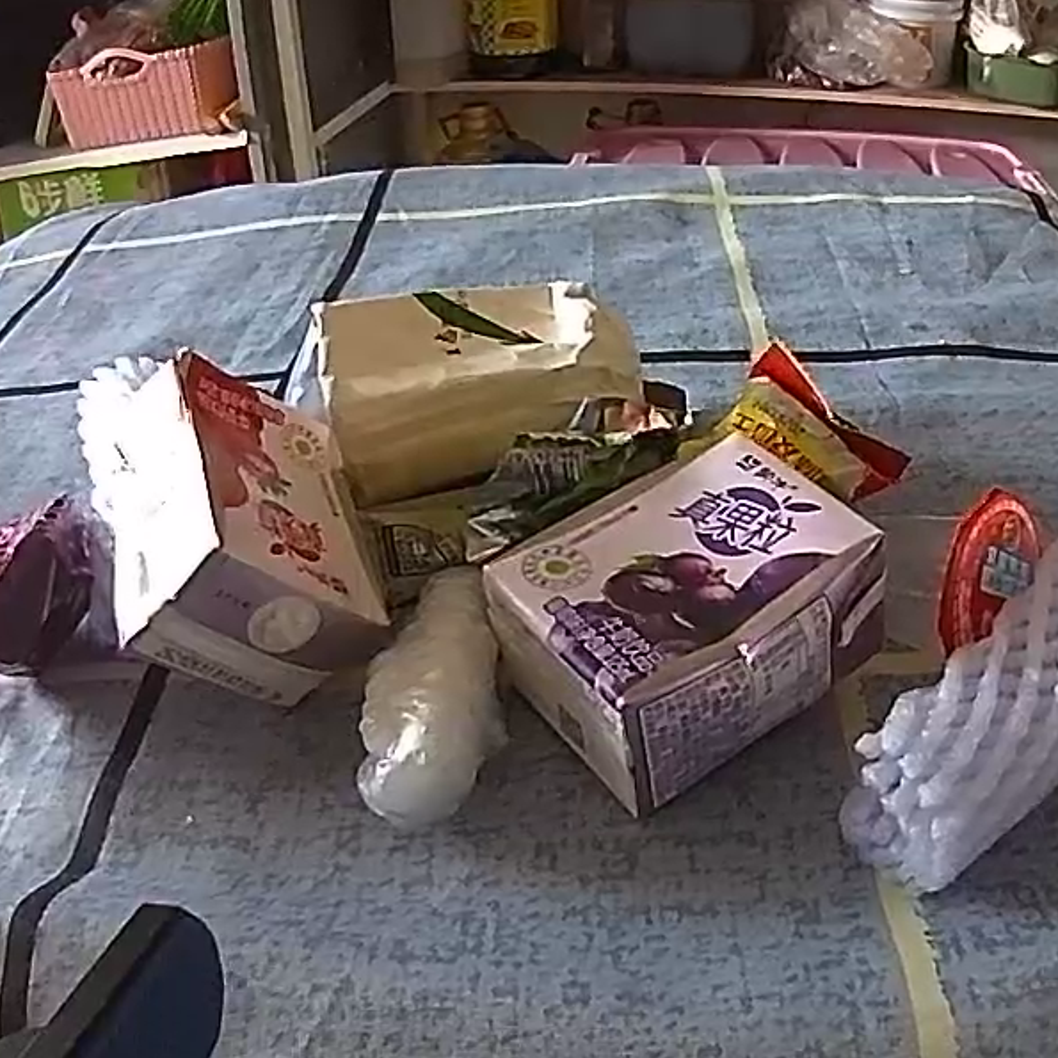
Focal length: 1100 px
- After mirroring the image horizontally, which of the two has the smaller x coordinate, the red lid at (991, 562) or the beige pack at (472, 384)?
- The red lid
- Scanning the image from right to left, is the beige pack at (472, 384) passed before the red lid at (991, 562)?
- No
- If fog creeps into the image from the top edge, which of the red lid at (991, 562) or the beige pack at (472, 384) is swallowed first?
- The beige pack
